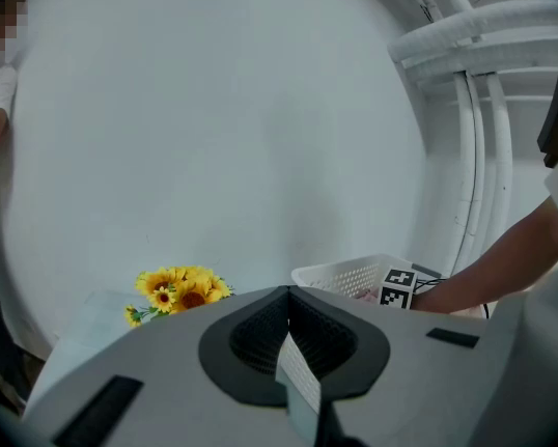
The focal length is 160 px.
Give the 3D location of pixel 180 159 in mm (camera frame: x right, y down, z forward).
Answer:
(-229, -145, 314)

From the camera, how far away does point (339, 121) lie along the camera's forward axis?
43.9 cm

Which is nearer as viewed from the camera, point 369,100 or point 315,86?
point 315,86

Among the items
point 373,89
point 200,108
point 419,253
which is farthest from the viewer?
point 419,253

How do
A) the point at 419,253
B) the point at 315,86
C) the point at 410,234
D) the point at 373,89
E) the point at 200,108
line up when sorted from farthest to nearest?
the point at 419,253 → the point at 410,234 → the point at 373,89 → the point at 315,86 → the point at 200,108

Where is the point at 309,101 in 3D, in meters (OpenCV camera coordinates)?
(0.089, -0.367, 0.383)

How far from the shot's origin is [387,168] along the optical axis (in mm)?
587

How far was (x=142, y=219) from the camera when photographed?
31.4cm

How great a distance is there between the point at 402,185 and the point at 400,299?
69.6 centimetres

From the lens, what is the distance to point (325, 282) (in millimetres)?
315

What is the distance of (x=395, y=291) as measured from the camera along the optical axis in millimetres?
242

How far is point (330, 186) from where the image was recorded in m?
0.487

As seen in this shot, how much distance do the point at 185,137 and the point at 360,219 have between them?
2.113ft

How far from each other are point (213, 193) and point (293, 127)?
0.926 feet

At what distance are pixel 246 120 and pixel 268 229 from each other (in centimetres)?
29.7

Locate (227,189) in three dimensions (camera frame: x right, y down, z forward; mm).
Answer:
(-128, -84, 373)

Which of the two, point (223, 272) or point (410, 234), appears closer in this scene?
point (223, 272)

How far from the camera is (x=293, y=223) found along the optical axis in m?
0.469

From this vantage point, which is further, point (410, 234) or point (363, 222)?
point (410, 234)

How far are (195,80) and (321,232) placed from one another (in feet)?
1.875

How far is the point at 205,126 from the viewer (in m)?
0.312

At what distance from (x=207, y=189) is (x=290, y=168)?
0.227 meters

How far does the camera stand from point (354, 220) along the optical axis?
1.878 ft
